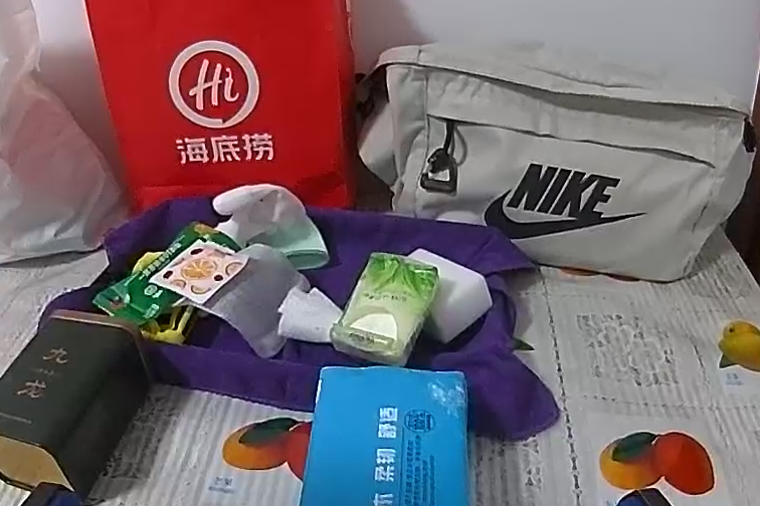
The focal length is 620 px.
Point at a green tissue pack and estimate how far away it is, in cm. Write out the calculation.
Location: (387, 304)
Endpoints: (351, 294), (425, 324)
Size in pixels = √((425 - 351)² + (324 - 294)²) = 80 px
Real size ≈ 5.4 cm
Depth = focal length × real size / size in pixels = 620 × 5.4 / 80 = 41.9 cm
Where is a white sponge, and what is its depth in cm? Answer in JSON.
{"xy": [462, 297], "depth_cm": 43.4}
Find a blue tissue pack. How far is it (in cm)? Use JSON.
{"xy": [387, 503], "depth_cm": 29.2}
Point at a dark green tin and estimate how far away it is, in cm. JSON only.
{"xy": [55, 403], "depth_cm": 34.9}
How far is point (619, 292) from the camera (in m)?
0.514
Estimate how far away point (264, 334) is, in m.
0.457
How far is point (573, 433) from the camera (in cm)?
39.0
